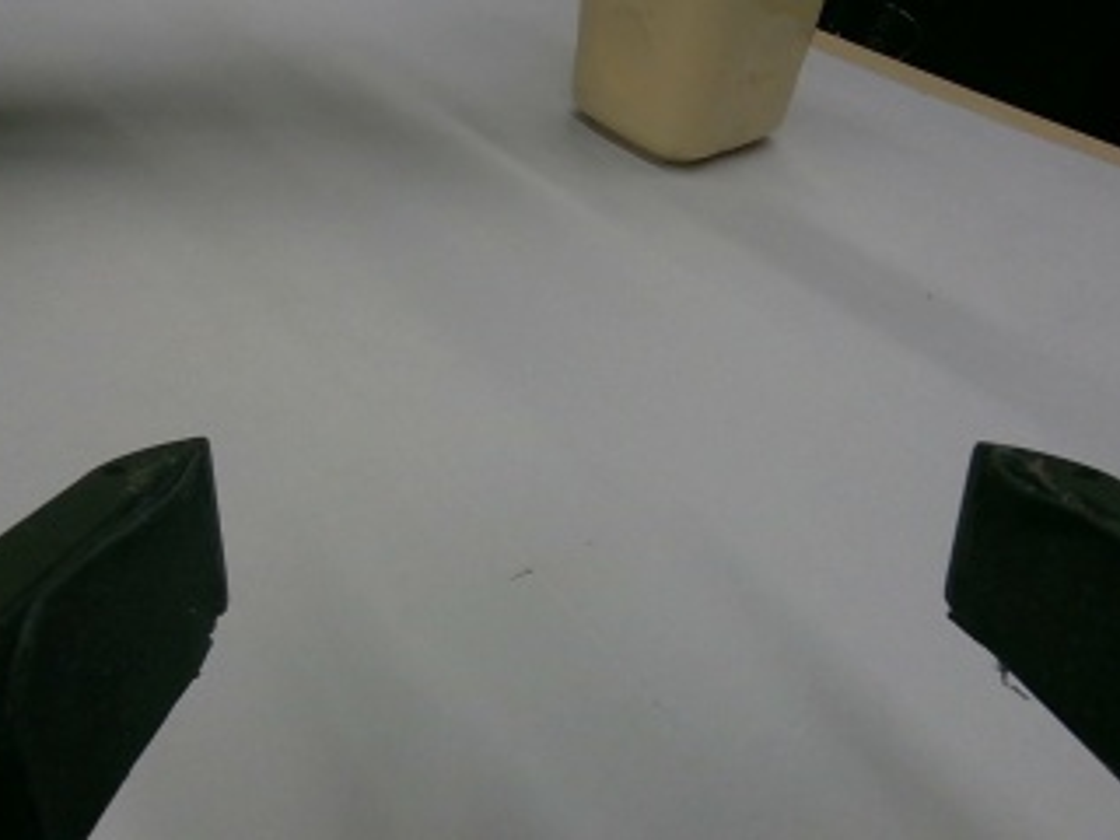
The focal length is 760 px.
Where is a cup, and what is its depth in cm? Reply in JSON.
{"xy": [691, 68], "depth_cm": 29.8}
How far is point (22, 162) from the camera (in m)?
0.299
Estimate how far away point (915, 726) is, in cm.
15.7
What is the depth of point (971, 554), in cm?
8.6
